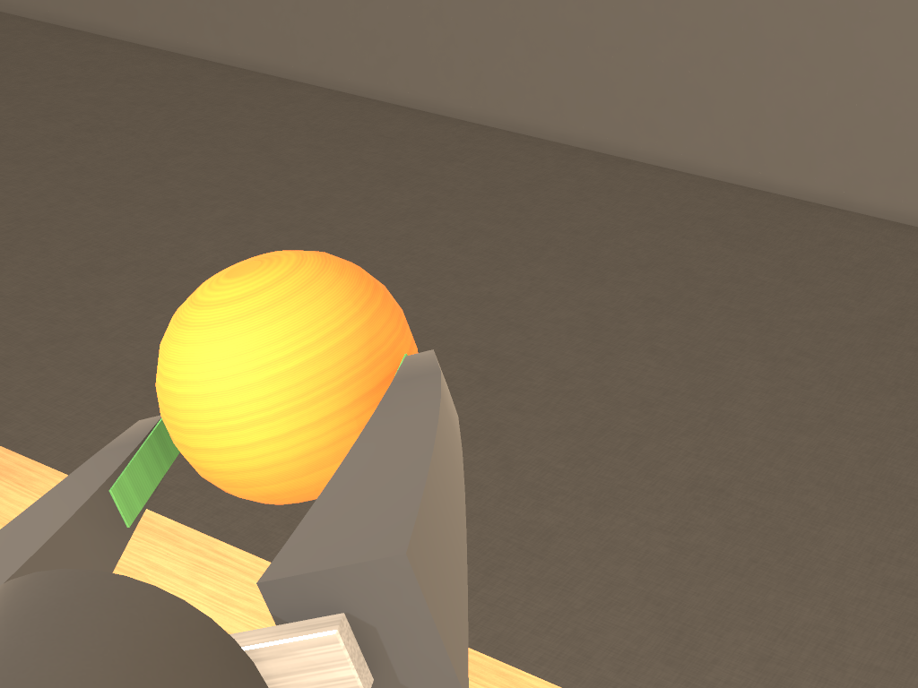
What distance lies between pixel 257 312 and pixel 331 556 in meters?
0.107

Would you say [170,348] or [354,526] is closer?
[354,526]

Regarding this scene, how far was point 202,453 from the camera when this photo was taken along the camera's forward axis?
370 millimetres

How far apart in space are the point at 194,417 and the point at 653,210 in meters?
3.396

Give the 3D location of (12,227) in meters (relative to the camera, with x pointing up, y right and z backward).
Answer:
(0.280, -1.069, -3.501)

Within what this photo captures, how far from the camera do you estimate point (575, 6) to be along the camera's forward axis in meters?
3.972

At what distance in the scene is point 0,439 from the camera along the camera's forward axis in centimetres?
260.1

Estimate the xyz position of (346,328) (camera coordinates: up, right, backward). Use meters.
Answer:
(0.004, -0.028, -0.364)

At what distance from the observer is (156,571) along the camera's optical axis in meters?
0.650

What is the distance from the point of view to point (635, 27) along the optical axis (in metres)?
3.889

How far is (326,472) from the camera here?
370mm

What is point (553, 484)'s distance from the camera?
250.5 cm

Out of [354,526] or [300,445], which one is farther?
[300,445]

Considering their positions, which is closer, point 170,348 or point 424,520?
point 424,520

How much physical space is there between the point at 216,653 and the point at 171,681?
0.044 ft

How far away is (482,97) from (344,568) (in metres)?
4.068

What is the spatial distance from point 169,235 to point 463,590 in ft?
10.722

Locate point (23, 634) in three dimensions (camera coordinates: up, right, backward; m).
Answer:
(-0.049, -0.074, -0.247)

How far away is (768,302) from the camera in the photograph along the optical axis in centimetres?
320.3

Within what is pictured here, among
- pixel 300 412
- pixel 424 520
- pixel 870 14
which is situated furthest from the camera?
pixel 870 14

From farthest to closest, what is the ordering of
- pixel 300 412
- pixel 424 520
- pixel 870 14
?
pixel 870 14 > pixel 300 412 > pixel 424 520

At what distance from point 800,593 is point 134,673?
210.0 centimetres

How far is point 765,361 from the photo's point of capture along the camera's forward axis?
294.4cm
